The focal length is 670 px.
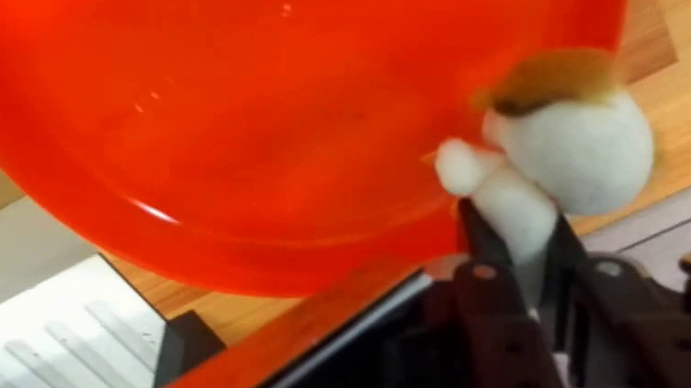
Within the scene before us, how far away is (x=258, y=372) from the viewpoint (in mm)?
99

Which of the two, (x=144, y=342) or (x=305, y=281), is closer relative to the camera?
(x=305, y=281)

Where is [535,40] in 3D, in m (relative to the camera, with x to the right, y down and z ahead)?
(0.058, -0.047, 0.198)

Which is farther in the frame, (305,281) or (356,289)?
(305,281)

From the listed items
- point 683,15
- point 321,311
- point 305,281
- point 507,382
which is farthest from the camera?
point 305,281

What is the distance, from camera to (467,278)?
12.2cm

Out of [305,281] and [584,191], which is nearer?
[584,191]

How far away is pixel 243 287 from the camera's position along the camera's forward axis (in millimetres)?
236

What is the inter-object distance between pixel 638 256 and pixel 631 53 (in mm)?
72

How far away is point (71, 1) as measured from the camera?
192 millimetres

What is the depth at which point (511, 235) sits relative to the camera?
5.71 inches

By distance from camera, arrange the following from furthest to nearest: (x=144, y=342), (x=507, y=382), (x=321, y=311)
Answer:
(x=144, y=342)
(x=321, y=311)
(x=507, y=382)

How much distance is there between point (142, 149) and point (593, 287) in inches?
5.90

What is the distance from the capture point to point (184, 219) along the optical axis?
0.755 ft

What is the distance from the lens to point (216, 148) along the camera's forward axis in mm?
217

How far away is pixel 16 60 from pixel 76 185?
4.3 centimetres

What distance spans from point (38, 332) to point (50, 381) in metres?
0.025

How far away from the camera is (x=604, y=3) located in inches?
7.31

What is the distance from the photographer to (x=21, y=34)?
197 mm

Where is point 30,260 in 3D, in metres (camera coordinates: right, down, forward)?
(-0.116, 0.024, 0.259)

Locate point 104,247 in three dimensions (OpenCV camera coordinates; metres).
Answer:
(-0.080, 0.018, 0.231)

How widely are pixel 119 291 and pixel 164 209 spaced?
4.8 cm

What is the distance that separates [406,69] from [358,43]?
1.6 centimetres
